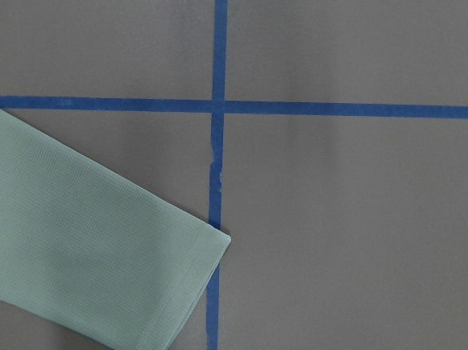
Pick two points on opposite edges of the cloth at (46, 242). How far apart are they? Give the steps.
Actual size ≈ 13.3 cm
Edge pixels: (13, 303), (92, 160)
Apparent size = sqrt((92 - 13)^2 + (303 - 160)^2) = 163 px
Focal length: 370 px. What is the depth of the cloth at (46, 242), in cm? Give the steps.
Distance = focal length * actual size / apparent size = 370 * 13.3 / 163 = 30.2 cm
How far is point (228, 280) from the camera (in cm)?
30.4
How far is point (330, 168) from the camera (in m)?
0.300
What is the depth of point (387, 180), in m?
0.301
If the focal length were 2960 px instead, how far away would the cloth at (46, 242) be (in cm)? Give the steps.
Distance = focal length * actual size / apparent size = 2960 * 13.3 / 163 = 241.5 cm
